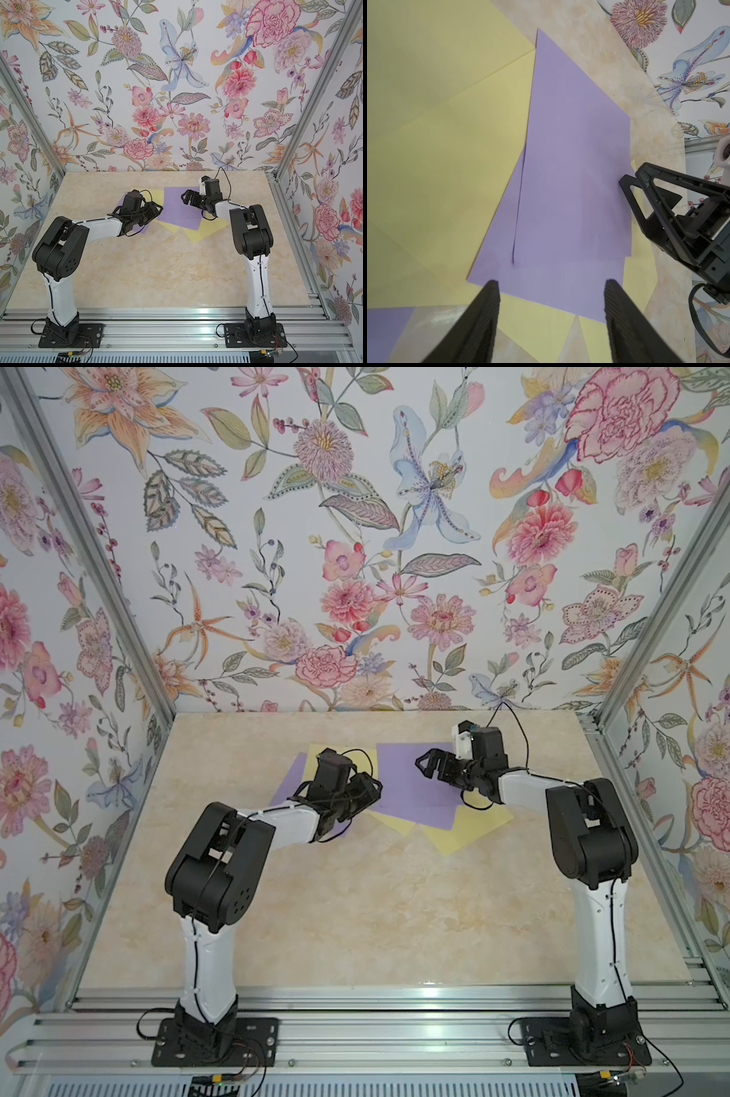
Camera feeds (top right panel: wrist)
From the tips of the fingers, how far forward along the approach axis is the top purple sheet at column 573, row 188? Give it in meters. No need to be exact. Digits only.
0.12
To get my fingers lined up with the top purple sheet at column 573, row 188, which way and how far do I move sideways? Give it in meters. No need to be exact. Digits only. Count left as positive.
-0.02
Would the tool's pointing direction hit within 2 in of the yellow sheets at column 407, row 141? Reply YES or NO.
NO.
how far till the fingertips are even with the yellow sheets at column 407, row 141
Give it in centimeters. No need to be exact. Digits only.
4
